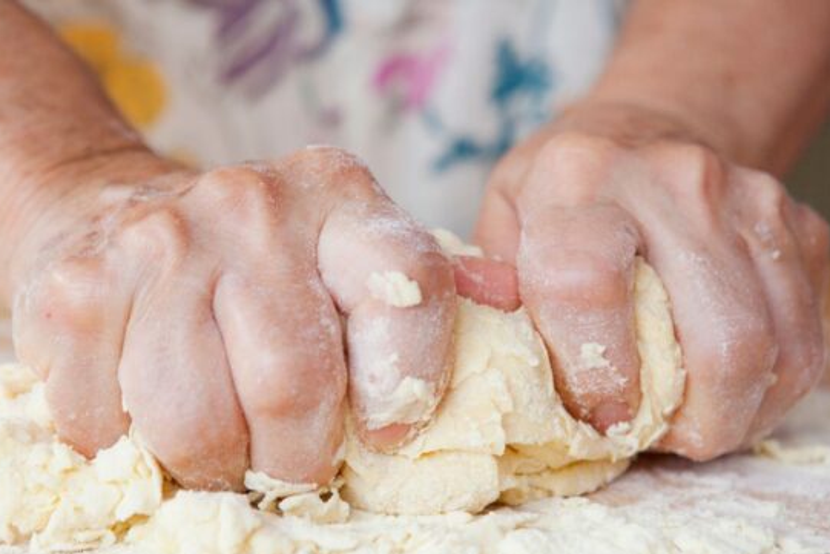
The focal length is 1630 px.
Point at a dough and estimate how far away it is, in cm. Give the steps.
Pixel: (517, 419)
Edge pixels: (345, 496), (677, 346)
Span in pixels = √((677 − 345)² + (496 − 346)²) = 364 px
Actual span ≈ 7.5 cm
Distance = focal length × actual span / span in pixels = 1630 × 7.5 / 364 = 33.6 cm
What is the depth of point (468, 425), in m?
0.33
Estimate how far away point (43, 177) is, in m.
0.36
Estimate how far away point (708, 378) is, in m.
0.35
